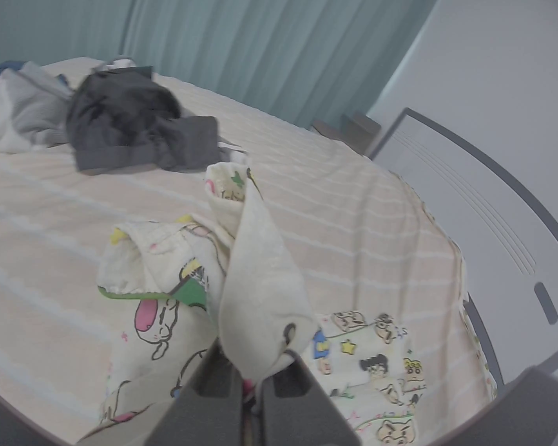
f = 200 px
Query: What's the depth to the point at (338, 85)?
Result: Approx. 130.0 cm
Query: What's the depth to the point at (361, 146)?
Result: Approx. 138.7 cm
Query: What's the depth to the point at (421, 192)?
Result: Approx. 93.5 cm
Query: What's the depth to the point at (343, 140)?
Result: Approx. 139.0 cm
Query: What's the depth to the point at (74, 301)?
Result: Approx. 14.0 cm
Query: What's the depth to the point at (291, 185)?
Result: Approx. 53.4 cm
